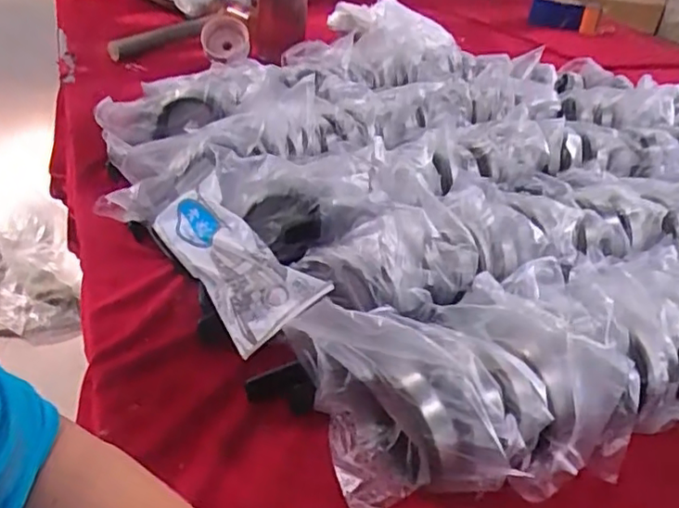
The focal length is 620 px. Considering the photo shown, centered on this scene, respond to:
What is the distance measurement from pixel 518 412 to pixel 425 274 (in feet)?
0.431

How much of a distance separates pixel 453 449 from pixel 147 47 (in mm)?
827

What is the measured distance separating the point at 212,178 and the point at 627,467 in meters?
0.377

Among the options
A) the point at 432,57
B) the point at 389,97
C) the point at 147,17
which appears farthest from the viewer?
the point at 147,17

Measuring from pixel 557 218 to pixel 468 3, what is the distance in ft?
3.665

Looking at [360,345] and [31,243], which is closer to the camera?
[360,345]

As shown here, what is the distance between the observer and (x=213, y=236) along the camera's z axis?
0.474 meters

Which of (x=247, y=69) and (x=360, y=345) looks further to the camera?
(x=247, y=69)

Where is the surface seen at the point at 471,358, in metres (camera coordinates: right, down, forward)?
(0.080, 0.063, 0.372)

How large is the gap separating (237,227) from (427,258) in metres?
0.150

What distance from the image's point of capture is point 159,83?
0.669 meters

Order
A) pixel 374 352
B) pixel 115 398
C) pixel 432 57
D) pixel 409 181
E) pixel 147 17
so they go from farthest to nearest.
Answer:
1. pixel 147 17
2. pixel 432 57
3. pixel 409 181
4. pixel 115 398
5. pixel 374 352

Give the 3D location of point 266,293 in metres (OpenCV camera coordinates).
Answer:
(-0.053, 0.029, 0.451)

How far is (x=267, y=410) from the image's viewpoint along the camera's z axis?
403 millimetres

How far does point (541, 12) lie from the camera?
1.306 meters

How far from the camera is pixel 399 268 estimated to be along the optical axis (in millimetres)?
452

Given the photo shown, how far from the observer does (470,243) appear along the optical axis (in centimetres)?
47.4

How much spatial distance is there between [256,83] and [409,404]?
47.7 cm

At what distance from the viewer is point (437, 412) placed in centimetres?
35.6

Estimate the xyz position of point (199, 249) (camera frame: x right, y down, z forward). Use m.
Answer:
(-0.109, -0.003, 0.481)

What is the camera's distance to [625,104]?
30.32 inches

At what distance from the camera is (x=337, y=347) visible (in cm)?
35.6

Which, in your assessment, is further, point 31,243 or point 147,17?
point 31,243
